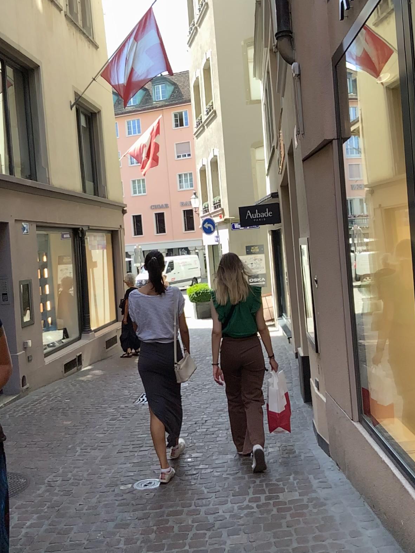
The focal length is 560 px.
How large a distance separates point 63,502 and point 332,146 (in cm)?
292

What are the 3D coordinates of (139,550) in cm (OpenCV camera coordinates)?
(-36, 144, 304)

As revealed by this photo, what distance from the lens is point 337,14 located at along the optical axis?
118 inches

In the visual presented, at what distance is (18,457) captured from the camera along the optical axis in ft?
16.4

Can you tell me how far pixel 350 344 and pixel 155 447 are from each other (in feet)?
5.47

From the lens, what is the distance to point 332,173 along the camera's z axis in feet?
11.2

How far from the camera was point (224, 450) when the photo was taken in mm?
4649

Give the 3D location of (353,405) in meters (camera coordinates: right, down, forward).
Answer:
(0.93, 0.82, 3.62)

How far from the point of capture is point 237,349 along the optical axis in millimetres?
4267

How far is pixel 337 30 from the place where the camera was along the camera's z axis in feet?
9.99

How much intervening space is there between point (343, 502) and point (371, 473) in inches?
14.2

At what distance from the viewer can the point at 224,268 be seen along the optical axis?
164 inches

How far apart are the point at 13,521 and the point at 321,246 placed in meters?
2.63

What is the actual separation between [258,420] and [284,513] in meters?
0.95

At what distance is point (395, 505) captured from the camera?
2.68m

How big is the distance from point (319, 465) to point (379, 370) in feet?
2.92

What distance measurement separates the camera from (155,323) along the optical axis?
4146 millimetres

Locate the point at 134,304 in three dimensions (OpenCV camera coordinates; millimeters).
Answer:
(-537, 209, 4174)
